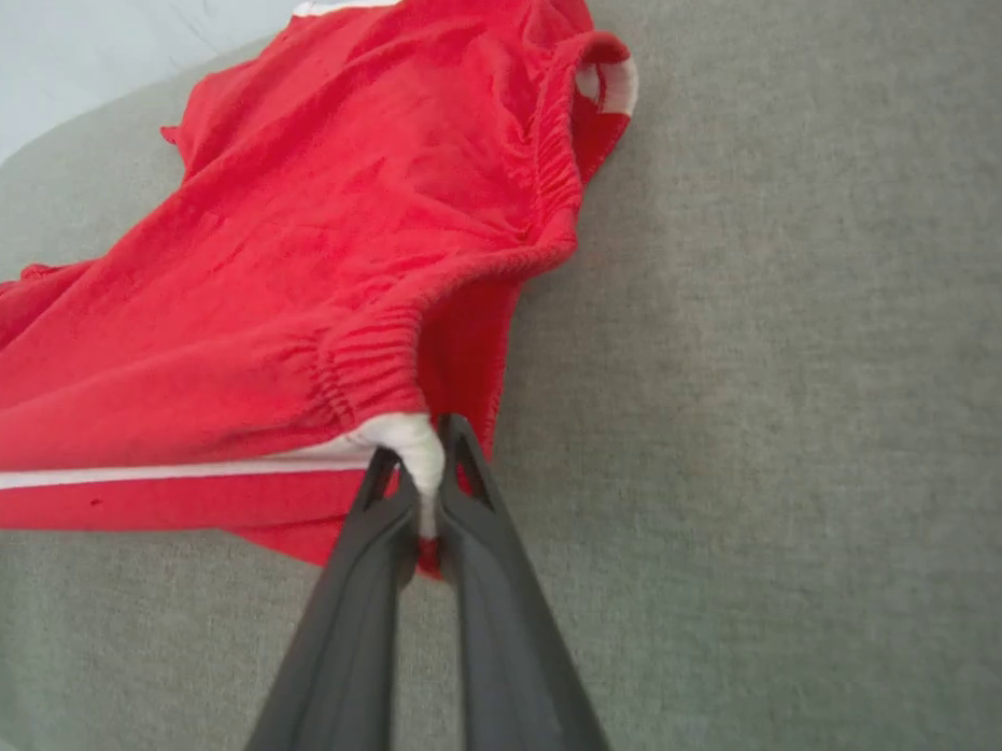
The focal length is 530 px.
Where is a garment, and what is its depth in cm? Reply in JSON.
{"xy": [168, 386], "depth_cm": 17.0}
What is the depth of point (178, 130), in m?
0.314
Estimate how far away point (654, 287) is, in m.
0.163
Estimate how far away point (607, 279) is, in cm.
17.0
